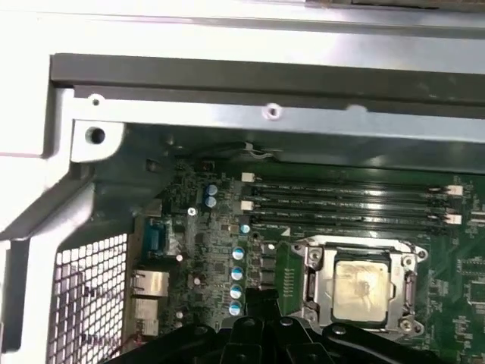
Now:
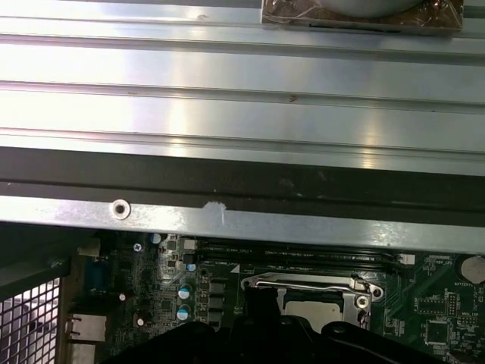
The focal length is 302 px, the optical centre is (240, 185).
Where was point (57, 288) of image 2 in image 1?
[125, 243]
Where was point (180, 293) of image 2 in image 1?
[235, 254]
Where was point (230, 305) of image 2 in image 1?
[281, 267]
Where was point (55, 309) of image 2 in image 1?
[123, 263]
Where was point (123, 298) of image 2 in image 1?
[180, 259]
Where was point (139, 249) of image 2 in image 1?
[193, 213]
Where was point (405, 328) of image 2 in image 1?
[448, 288]
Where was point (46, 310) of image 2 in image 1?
[118, 262]
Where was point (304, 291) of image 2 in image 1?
[352, 253]
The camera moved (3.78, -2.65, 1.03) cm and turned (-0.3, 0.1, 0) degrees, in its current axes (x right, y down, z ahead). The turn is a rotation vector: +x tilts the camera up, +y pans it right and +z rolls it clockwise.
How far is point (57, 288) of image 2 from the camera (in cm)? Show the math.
Same point in image 1: (125, 243)
Lens distortion: small
With the camera's turn undone = (125, 243) rotated by (0.3, -0.1, 0) degrees = (125, 241)
Parallax in x = 125 - 57 = 68 px
Pixels from centre = 125 - 240 = -115 px
Depth = (focal length * move right - pixels from centre * move ahead) / parallax = (302 * 3.78 - (-115) * 1.03) / 68 = (1141.56 - (-118.45)) / 68 = 1260.01 / 68 = 18.5 cm
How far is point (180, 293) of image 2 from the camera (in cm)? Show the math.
Same point in image 1: (235, 254)
Lens distortion: small
With the camera's turn undone = (235, 254) rotated by (0.3, -0.1, 0) degrees = (234, 252)
Parallax in x = 234 - 180 = 54 px
Pixels from centre = 234 - 240 = -6 px
Depth = (focal length * move right - pixels from centre * move ahead) / parallax = (302 * 3.78 - (-6) * 1.03) / 54 = (1141.56 - (-6.18)) / 54 = 1147.74 / 54 = 21.3 cm
